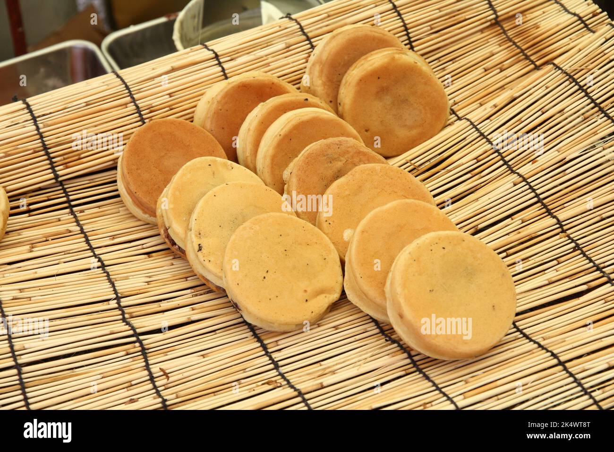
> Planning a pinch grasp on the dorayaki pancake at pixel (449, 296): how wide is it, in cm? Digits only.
8.0
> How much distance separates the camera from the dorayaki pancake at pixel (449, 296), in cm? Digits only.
60.2
